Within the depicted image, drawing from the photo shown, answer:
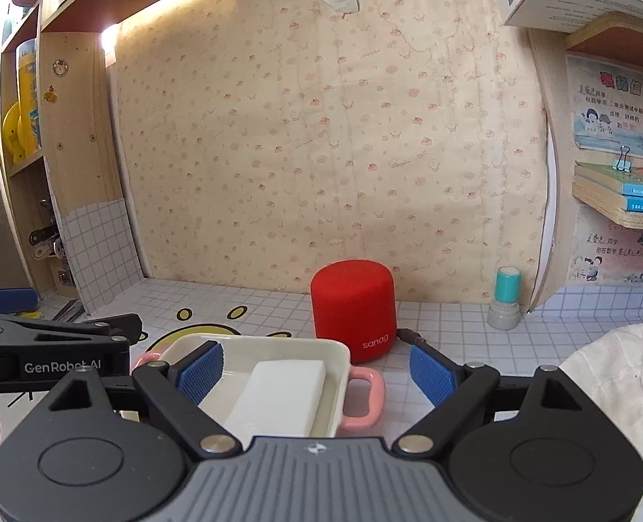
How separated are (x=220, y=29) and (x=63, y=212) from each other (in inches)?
12.76

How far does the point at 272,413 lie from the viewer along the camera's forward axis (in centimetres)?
21.3

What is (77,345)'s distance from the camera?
0.108m

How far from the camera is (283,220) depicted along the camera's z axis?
0.410 meters

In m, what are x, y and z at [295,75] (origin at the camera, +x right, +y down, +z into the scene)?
(-0.027, -0.200, 0.324)

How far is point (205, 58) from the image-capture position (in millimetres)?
350

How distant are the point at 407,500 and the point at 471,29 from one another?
36.5 cm

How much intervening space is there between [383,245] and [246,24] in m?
0.310

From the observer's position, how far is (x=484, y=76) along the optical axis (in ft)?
0.876

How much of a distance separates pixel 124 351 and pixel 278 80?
0.317 metres

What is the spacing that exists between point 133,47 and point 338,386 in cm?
52.0

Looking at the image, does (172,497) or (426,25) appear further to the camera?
(426,25)

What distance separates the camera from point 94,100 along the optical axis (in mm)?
391

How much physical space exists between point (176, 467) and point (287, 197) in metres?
0.365

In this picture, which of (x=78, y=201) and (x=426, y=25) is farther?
(x=78, y=201)

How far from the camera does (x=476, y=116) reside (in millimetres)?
287

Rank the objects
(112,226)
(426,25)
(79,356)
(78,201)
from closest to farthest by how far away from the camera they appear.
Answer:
(79,356)
(426,25)
(78,201)
(112,226)

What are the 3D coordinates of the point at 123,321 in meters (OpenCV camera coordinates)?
(-0.110, 0.034, 0.162)

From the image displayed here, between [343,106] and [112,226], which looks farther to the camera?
[112,226]

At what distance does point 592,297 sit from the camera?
0.290m

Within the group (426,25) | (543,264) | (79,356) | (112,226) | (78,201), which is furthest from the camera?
(112,226)

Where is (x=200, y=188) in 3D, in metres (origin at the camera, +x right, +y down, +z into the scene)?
(-0.162, -0.097, 0.425)

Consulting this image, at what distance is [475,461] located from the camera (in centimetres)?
4.7
